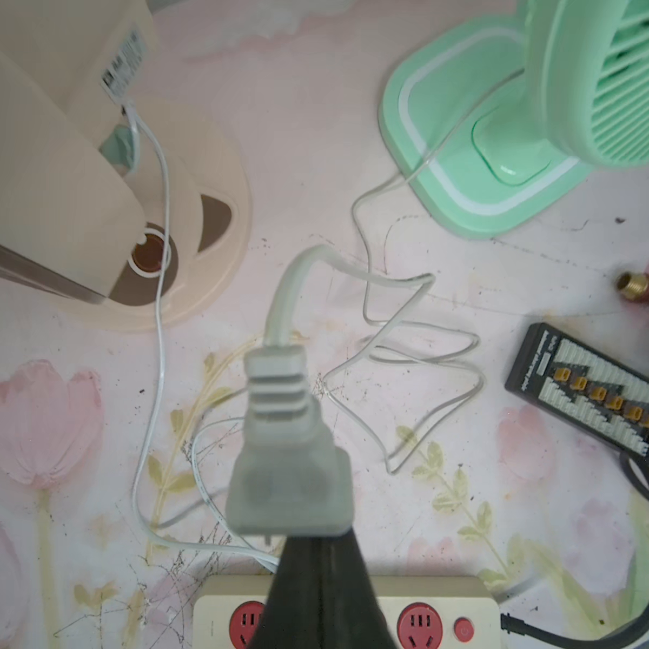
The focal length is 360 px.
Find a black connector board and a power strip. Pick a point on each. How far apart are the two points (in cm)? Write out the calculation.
Black connector board: pixel (565, 377), depth ≈ 32.8 cm
Power strip: pixel (439, 609), depth ≈ 29.7 cm
Offset across the image ≈ 21.3 cm
Depth offset = 32.8 - 29.7 = 3.1 cm
Straight-line distance = √(offset across the image² + depth offset²) = √(21.3² + 3.1²) = 21.5 cm
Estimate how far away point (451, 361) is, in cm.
35.0
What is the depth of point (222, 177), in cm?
34.8
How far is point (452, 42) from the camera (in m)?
0.368
